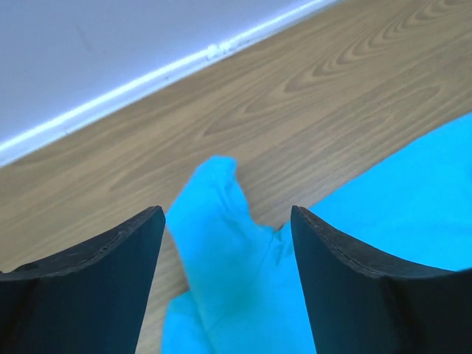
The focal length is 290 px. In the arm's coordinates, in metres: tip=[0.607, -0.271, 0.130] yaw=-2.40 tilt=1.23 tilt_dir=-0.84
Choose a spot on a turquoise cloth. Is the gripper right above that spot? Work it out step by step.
Turquoise cloth: pixel (408, 206)
Spot straight below the gripper: (230, 238)
Gap right in the image ≈ 0.156 m
Gap up in the image ≈ 0.027 m
Image right, in the arm's axes = (cos(yaw), sin(yaw)) = (cos(-2.40), sin(-2.40)) = (-0.737, -0.675)
Image up, in the arm's axes = (-sin(yaw), cos(yaw)) = (0.675, -0.737)
Move = gap right × image right + gap up × image up = 0.156 × (-0.737, -0.675) + 0.027 × (0.675, -0.737) = (-0.097, -0.125) m
New position = tip + move = (0.607, -0.271) + (-0.097, -0.125) = (0.510, -0.396) m
Distance to move = √((-0.097)² + (-0.125)²) = 0.158 m
Lined up (within 0.02 m)? 0.158 ≥ 0.02, so no
